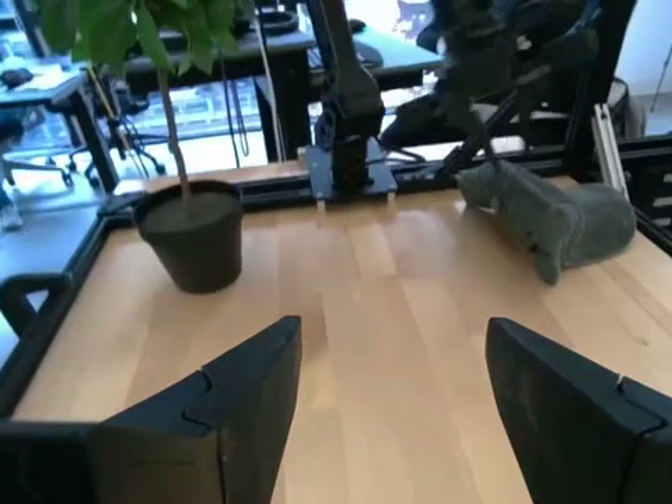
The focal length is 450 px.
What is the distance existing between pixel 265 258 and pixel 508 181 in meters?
0.303

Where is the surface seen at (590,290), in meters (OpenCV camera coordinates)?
(0.273, 0.041, 0.472)

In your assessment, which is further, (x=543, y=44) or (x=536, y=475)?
(x=543, y=44)

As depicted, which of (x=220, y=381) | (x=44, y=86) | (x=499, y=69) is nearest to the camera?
(x=220, y=381)

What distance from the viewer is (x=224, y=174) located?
76.8 centimetres

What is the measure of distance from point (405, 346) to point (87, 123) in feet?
6.286

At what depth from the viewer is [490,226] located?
0.591 m

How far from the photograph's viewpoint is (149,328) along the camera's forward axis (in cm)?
47.6

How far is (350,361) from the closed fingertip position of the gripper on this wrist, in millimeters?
321

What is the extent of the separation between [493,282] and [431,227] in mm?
129

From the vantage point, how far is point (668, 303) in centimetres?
44.9

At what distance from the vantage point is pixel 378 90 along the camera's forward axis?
597mm

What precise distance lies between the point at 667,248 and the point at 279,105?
788 mm

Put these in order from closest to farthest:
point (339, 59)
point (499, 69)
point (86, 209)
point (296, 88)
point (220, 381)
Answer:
point (220, 381), point (499, 69), point (339, 59), point (296, 88), point (86, 209)

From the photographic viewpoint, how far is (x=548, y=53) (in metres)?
0.397

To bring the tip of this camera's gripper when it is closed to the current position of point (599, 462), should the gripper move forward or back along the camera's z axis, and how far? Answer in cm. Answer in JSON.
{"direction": "back", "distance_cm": 4.6}

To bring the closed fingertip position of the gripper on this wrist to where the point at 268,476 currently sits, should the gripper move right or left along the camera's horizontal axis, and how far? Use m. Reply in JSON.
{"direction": "left", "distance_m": 0.027}

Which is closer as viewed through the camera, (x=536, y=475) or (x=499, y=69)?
(x=536, y=475)

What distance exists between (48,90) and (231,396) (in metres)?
1.822

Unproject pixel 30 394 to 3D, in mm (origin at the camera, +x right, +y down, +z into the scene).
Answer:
(-275, 128, 414)

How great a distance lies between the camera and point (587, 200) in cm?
52.9

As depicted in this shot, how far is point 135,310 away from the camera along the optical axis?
0.501 meters

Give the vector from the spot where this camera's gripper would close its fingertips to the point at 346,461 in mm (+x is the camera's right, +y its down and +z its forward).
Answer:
(-7, 138, 230)

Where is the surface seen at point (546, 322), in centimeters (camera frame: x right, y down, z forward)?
(21.0, 7.0, 44.1)

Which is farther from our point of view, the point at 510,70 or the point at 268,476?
the point at 510,70

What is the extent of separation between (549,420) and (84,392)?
437 millimetres

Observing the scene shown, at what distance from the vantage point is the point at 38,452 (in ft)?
0.116
